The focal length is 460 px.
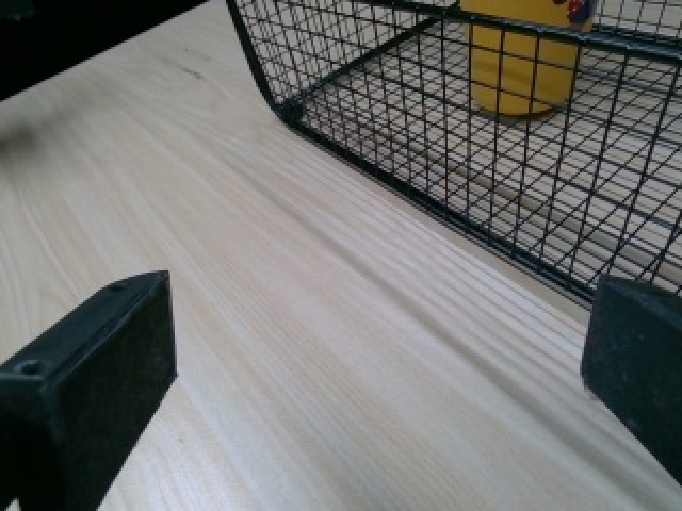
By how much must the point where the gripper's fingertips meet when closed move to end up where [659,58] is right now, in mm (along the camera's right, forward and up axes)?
(72, 3, 55)

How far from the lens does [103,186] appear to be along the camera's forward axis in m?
0.33

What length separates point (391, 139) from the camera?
282 millimetres

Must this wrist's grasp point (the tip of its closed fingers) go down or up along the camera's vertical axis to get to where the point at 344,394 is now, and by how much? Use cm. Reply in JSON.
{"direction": "down", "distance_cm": 5.0}

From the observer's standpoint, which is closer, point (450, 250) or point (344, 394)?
point (344, 394)

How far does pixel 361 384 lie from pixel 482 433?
1.94 inches

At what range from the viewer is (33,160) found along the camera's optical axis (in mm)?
383

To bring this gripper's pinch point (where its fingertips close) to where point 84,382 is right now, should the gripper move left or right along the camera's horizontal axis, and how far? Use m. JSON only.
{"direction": "left", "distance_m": 0.042}

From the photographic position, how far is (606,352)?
84 mm

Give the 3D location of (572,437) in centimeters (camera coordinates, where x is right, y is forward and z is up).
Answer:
(7.9, 15.9, -6.2)

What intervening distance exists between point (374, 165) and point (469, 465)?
6.64 inches

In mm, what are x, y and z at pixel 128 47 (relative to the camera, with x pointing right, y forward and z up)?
(-245, 527, 240)

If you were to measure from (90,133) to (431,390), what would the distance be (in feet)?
1.21

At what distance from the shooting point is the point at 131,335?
0.246 feet

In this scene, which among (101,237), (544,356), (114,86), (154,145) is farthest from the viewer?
(114,86)

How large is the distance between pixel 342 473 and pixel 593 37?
0.523 ft

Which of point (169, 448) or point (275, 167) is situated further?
point (275, 167)

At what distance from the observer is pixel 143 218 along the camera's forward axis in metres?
0.29

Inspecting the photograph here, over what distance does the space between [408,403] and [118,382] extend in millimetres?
129

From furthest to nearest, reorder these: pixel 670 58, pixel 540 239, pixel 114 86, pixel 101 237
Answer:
1. pixel 114 86
2. pixel 101 237
3. pixel 540 239
4. pixel 670 58

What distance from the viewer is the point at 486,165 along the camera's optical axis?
258 millimetres

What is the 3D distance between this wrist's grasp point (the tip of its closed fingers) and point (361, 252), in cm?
12.5

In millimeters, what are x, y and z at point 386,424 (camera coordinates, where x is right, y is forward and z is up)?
(17, 175, -64)

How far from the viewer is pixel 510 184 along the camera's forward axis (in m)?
0.24

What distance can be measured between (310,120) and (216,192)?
0.09 meters

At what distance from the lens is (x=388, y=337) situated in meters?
0.20

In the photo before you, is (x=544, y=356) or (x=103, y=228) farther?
(x=103, y=228)
